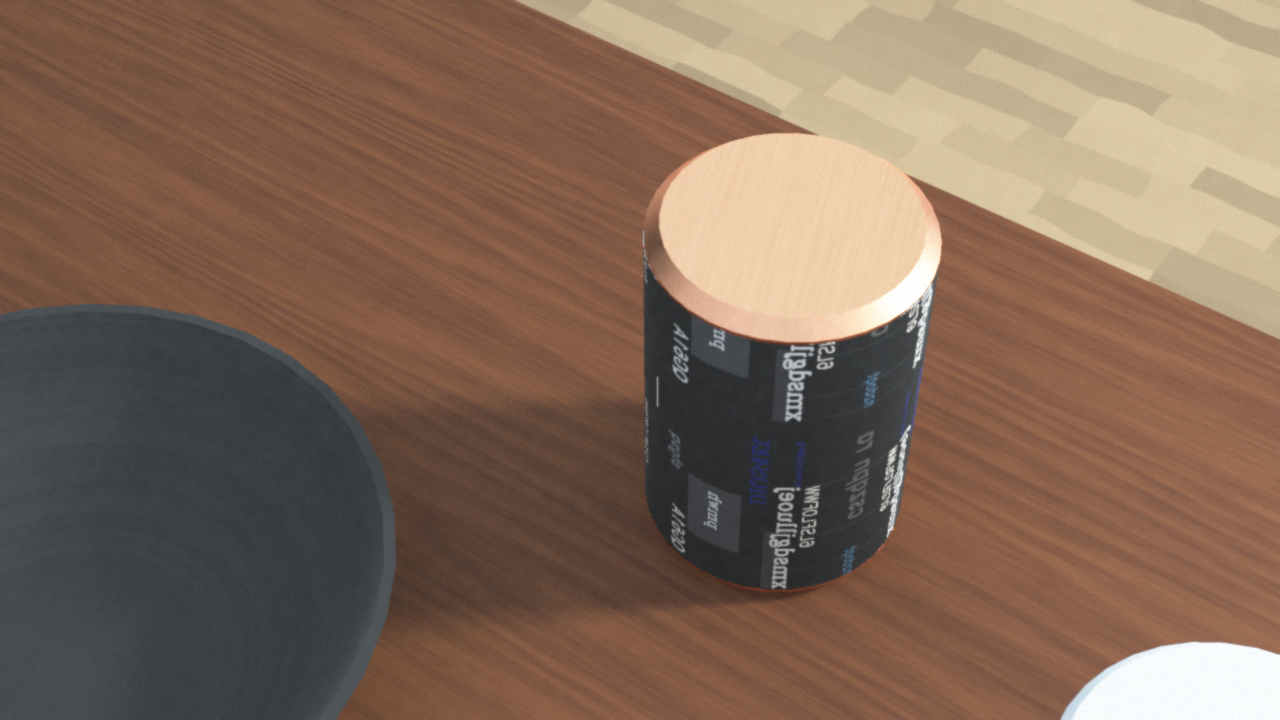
What's the depth of the can at <783, 356> in this frame in inches? Tell me briefly.
=> Maybe 17.1 in.
Work out how far the surface at <743, 241> is from the camera's viewpoint. (in inches) Tell me briefly.
=> Estimated at 17.6 in.
how far is it the can at <783, 356> to the surface at <1118, 9>
(in inches) Tell me briefly.
=> Close to 62.0 in.
which is deeper the surface at <1015, 698> or the surface at <289, 209>
Tell me briefly.
=> That's the surface at <289, 209>.
Straight-line distance, the surface at <906, 322> to the surface at <289, 209> in inches? Tell me briefly.
=> I'd say 10.1 in.
